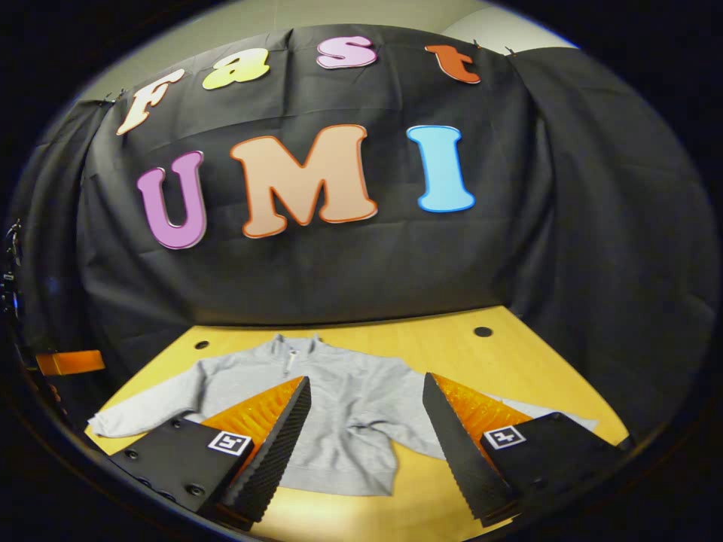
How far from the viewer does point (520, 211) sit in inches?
26.10

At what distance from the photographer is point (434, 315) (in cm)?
73.8

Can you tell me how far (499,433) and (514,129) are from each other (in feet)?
3.139

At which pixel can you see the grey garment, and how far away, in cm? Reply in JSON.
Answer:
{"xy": [330, 407], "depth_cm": 37.4}

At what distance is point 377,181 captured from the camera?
2.016 ft

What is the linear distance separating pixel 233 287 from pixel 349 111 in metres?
0.689

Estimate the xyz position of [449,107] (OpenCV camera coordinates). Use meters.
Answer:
(0.281, -0.599, 0.565)

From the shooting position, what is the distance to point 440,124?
58.2cm

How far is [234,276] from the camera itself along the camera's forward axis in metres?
0.660

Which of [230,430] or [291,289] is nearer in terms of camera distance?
[230,430]

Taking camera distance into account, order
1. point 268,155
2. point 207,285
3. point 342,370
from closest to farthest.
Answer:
point 342,370, point 268,155, point 207,285

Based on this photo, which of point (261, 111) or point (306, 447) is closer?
point (306, 447)

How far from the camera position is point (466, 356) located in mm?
515

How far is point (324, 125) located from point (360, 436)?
818mm

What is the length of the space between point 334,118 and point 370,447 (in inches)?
33.84

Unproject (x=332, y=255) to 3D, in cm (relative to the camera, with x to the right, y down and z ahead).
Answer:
(-8.0, -4.8, 66.1)

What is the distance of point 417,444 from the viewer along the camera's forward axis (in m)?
0.291

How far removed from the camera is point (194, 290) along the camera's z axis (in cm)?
65.4
